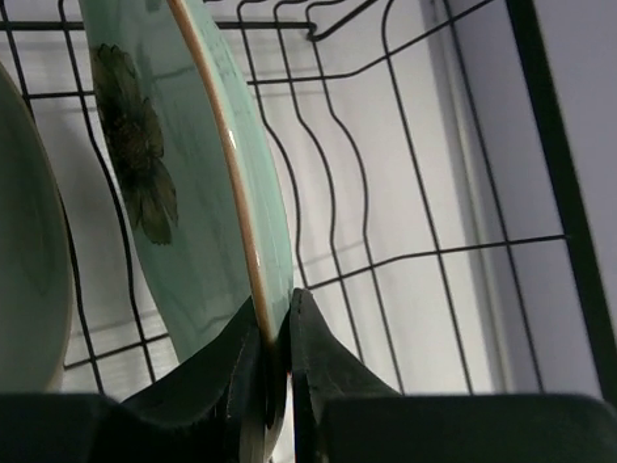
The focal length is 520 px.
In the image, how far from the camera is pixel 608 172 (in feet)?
1.331

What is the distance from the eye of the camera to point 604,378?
27.8cm

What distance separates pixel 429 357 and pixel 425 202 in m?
0.122

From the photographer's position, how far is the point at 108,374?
0.877 feet

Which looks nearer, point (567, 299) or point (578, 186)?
point (578, 186)

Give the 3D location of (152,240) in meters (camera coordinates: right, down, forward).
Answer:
(-0.060, 0.004, 0.198)

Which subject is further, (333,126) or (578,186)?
(333,126)

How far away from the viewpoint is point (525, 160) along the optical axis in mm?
459

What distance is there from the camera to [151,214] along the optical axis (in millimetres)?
191

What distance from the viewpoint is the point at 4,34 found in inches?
10.29

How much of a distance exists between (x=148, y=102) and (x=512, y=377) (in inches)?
16.38

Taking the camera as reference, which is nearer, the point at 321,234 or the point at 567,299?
the point at 321,234

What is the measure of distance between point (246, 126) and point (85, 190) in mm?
186

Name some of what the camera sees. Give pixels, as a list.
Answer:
- mint green plate (186,167)

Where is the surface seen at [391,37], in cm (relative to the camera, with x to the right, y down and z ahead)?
(6.7, -15.7, 42.0)

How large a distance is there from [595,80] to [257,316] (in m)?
0.396

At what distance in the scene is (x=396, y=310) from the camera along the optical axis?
1.275 feet

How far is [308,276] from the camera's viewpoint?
0.346 metres
